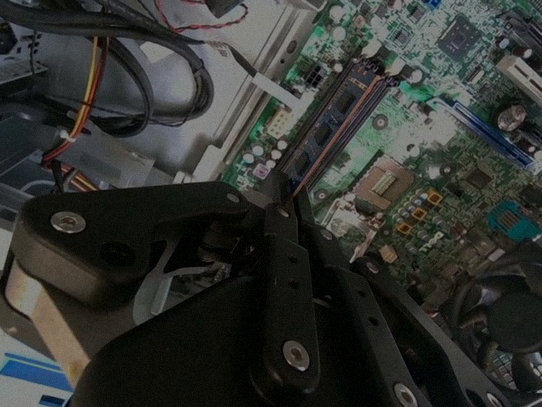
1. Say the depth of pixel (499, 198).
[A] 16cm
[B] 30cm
B
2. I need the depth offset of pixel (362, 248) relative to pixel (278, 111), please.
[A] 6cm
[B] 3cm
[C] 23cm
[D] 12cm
A
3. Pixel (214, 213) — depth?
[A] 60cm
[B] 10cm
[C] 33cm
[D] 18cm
B
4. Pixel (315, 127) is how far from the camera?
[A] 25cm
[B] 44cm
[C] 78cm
A
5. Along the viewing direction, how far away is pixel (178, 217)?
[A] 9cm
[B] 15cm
A
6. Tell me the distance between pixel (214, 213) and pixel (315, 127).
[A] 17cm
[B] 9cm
A
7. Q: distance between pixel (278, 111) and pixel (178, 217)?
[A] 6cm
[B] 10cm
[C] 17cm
C
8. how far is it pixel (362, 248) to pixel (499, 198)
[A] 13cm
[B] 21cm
A
